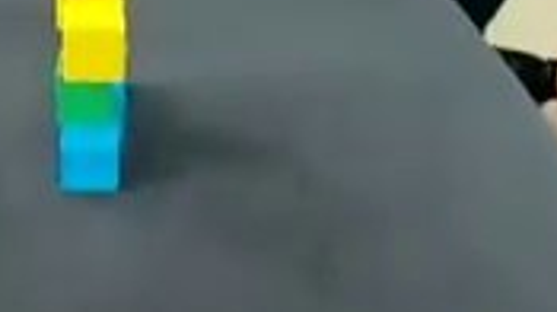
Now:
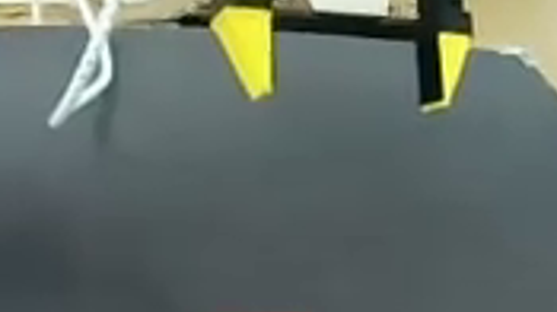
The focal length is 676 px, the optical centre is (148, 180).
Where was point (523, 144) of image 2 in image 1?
out of view
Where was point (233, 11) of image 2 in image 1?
out of view
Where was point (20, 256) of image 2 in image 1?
out of view
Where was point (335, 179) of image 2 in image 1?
out of view
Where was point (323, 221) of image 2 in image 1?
out of view
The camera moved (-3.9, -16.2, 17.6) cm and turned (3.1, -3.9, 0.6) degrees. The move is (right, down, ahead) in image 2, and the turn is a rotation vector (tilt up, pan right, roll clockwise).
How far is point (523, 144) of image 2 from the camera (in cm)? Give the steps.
Match in image 1: out of view, so can't triangulate
Depth ≈ 49.3 cm
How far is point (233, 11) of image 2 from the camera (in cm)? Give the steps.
Match in image 1: out of view, so can't triangulate
Depth ≈ 27.7 cm
